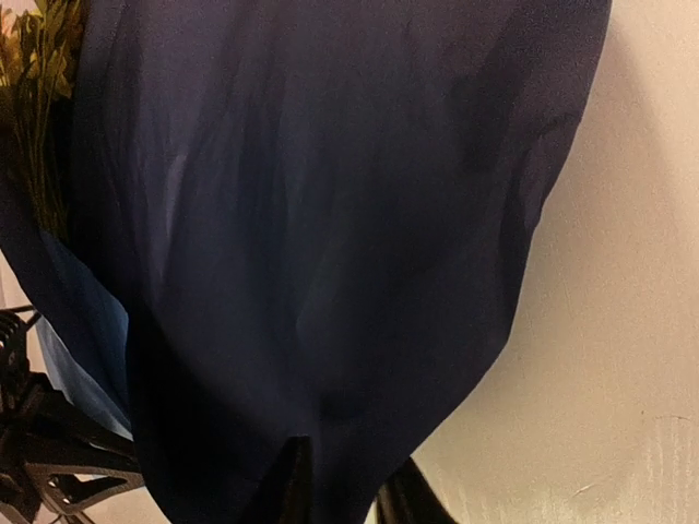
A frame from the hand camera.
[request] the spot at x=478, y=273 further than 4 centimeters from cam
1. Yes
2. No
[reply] 1
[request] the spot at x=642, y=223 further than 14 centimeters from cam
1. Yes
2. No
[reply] 2
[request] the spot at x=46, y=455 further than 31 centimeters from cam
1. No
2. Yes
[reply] 1
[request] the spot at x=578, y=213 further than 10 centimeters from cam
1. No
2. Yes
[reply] 1
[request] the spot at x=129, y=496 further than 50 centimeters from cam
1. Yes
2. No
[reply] 2
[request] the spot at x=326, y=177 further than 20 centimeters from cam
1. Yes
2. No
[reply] 2
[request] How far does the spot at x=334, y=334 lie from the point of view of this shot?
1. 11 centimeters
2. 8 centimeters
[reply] 1
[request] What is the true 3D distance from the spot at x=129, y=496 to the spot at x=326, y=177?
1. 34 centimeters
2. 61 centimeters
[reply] 1
